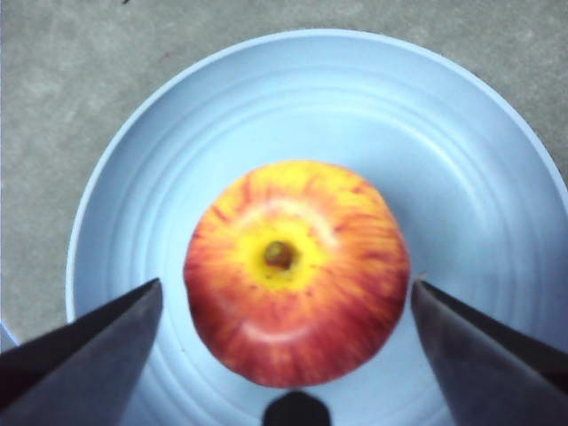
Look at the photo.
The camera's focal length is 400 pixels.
**How big a vertical shift, in the gripper frame, aims the gripper at the plate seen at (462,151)? Report lengths in centimeters. Format: JSON Positive means up.**
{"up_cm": 3.4}

**Compute the up-down displacement of the apple from the gripper's pointing axis in the gripper's own frame. Report lengths in centimeters. Format: JSON Count up as positive.**
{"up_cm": 1.8}

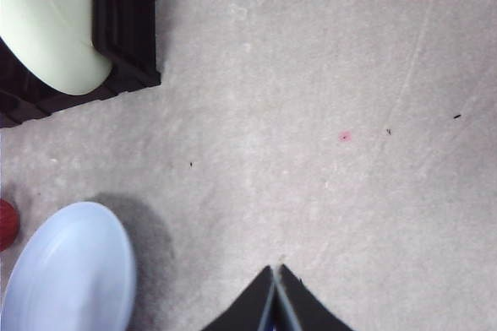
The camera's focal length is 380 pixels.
**How big a vertical shift, in the gripper frame, aims the gripper at the pale green plate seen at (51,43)? Report lengths in centimeters. Format: JSON Use signs: + is up.**
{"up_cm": 8.0}

